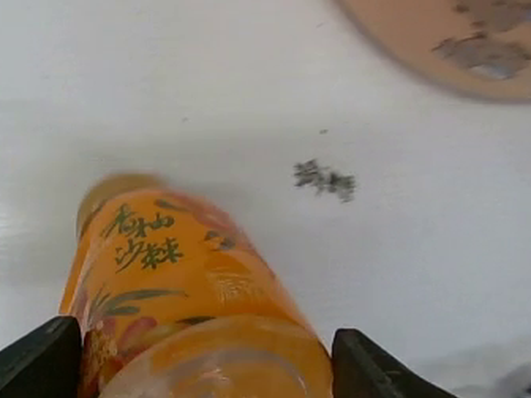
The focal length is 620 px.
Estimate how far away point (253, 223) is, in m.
0.271
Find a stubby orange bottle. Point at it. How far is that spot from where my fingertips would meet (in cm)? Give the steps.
Where the fingertips would meet: pixel (203, 337), depth ≈ 14.9 cm
Stubby orange bottle: pixel (206, 384), depth ≈ 13.4 cm
Ahead = object depth − fingertip depth = 13.4 − 14.9 = -1.5 cm
Right of the fingertips ≈ 0.1 cm
Down from the fingertips ≈ 0.8 cm
Straight-line distance = √(ahead² + right² + down²) = √((-1.5)² + 0.1² + 0.8²) = 1.7 cm
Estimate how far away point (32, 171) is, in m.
0.245
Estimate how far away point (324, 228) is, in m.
0.281
